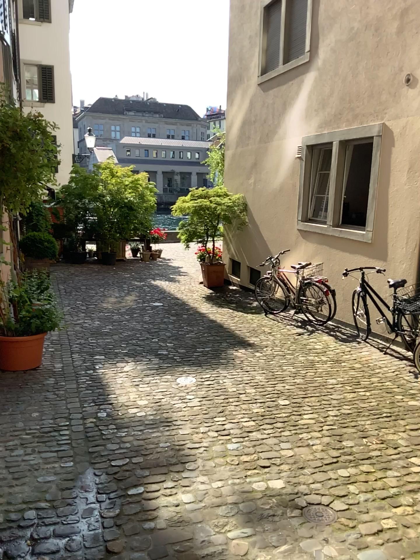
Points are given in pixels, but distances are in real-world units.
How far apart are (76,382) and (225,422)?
5.04 ft

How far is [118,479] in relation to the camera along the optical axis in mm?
2820

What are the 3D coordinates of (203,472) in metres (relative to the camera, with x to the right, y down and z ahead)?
(-0.05, 1.21, 2.91)

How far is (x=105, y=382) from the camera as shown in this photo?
4.35m

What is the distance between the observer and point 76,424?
351 centimetres

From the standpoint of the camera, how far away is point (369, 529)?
240 cm

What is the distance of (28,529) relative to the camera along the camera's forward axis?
2.35 metres

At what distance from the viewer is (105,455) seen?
3090 millimetres

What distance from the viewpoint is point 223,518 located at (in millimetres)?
2488

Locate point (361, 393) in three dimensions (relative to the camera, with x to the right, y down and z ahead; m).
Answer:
(1.36, 1.05, 4.24)

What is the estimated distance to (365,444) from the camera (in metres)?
3.31

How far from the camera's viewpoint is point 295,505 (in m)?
2.61

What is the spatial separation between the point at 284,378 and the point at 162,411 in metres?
1.38

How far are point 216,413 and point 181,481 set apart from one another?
1.00m

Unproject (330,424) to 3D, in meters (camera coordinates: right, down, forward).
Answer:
(0.93, 1.13, 3.61)
